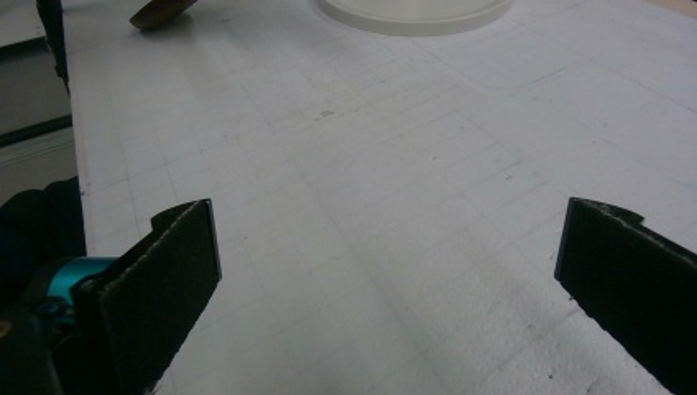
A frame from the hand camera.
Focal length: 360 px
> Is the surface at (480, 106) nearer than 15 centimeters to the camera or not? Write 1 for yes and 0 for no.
0
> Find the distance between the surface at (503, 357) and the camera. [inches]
Close to 5.7 inches.
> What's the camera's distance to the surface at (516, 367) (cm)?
That's 14.2 centimeters.
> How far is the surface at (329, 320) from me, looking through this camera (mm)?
It's about 159 millimeters away.
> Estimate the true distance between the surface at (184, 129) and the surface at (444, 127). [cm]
About 17.8 centimeters apart.
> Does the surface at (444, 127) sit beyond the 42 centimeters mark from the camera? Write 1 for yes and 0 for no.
0
